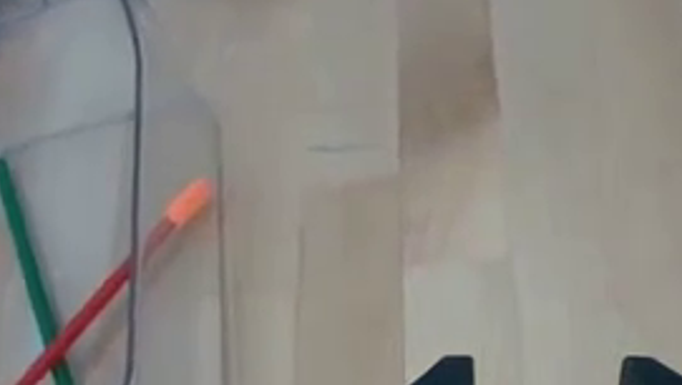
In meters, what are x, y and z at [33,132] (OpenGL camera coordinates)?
(-0.157, 0.030, -0.461)

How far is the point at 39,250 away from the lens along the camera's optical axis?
419 mm

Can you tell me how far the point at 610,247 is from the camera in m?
0.322

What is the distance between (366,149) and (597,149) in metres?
0.107

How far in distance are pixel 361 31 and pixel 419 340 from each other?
17.1 centimetres

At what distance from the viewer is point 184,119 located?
17.00 inches

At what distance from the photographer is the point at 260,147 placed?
1.337 ft

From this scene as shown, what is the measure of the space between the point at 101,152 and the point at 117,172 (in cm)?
1.7

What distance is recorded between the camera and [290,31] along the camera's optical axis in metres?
0.439

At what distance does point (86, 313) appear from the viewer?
14.86 inches

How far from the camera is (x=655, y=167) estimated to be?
0.333m

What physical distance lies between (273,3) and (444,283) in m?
0.194

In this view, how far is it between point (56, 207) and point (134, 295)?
0.242ft

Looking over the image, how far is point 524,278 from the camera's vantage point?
1.077ft

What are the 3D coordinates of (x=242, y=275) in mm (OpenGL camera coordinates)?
(-42, -38, -374)

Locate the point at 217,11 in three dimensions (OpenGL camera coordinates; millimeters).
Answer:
(-63, 96, -463)

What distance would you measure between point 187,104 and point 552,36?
0.612ft

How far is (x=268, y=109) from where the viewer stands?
1.370 feet
